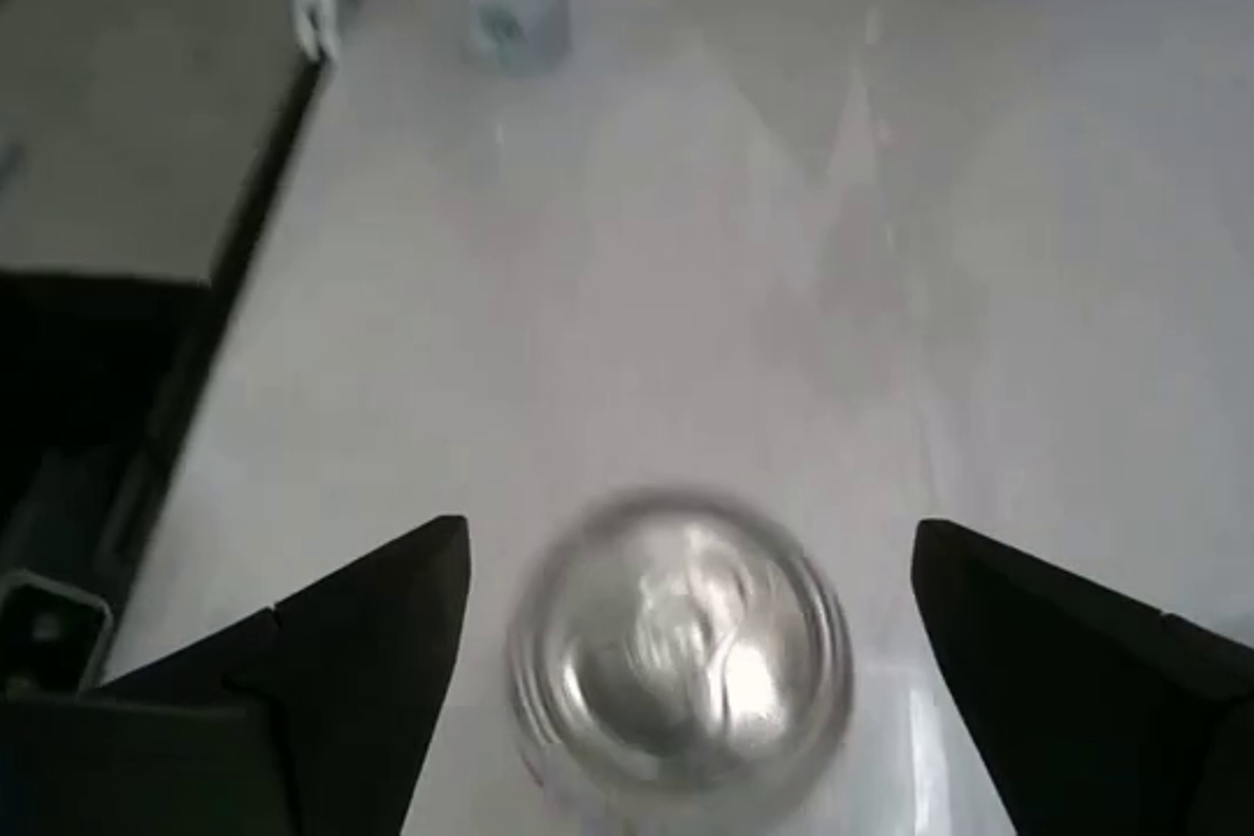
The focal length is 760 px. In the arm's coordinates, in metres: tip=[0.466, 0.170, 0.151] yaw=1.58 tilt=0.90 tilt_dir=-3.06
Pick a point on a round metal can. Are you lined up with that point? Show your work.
Round metal can: at (681, 674)
Going straight down, the gripper lands at: (699, 713)
Gap right in the picture ≈ -0.005 m
Gap up in the picture ≈ 0.012 m
Picture right, in the arm's axes = (cos(yaw), sin(yaw)) = (cos(1.58), sin(1.58)) = (-0.009, 1.000)
Picture up, in the arm's axes = (-sin(yaw), cos(yaw)) = (-1.000, -0.009)
Move = gap right · picture right + gap up · picture up = -0.005 · (-0.009, 1.000) + 0.012 · (-1.000, -0.009) = (-0.012, -0.005) m
New position = tip + move = (0.466, 0.170) + (-0.012, -0.005) = (0.454, 0.165) m
Distance to move = √((-0.012)² + (-0.005)²) = 0.013 m
Lined up (within 0.02 m)? 0.013 < 0.02, so yes
